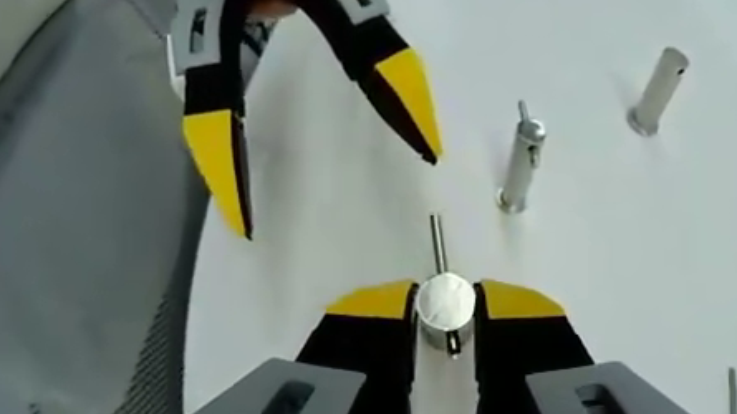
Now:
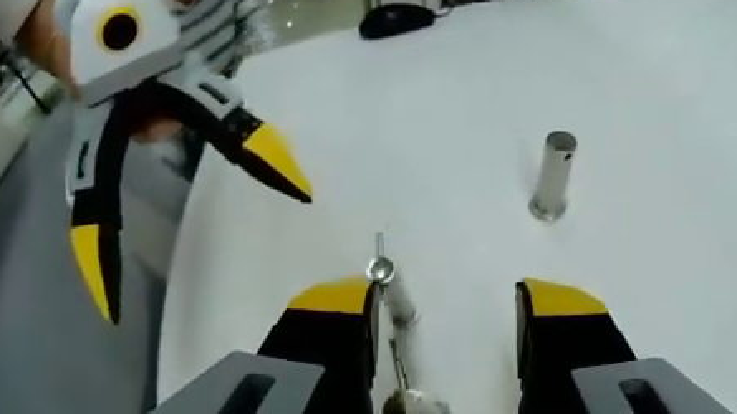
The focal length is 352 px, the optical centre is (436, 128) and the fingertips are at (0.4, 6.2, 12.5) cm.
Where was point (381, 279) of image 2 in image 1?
[536, 138]
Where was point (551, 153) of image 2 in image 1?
[665, 66]
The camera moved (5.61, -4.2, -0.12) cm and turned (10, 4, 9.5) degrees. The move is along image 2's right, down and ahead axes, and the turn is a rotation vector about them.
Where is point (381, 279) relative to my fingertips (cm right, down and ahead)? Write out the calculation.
Same point in image 1: (536, 138)
Lens distortion: small
Without the rotation = (536, 138) rotated by (-10, -4, -9.5) degrees = (517, 185)
Parallax in x = 517 - 381 = 136 px
Pixels from centre = 517 - 436 = 81 px
Depth = (focal length · move right - pixels from centre · move ahead) / parallax = (352 · 5.61 - 81 · (-0.12)) / 136 = (1974.72 - (-9.72)) / 136 = 1984.44 / 136 = 14.6 cm
Right of the camera ≈ -2.4 cm
Down from the camera ≈ 6.7 cm
Offset = (right, down, depth) - fingertips = (-2.4, 6.7, 14.6) - (0.4, 6.2, 12.5) = (-2.8, 0.5, 2.1) cm
Between the fingers? no
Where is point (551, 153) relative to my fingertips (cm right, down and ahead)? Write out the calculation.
Same point in image 1: (665, 66)
Lens distortion: too large to triangulate
Estimated depth ≈ 20.0 cm
Right of the camera ≈ 6.8 cm
Down from the camera ≈ 1.5 cm
Offset = (right, down, depth) - fingertips = (6.8, 1.5, 20.0) - (0.4, 6.2, 12.5) = (6.4, -4.7, 7.5) cm
Between the fingers? no
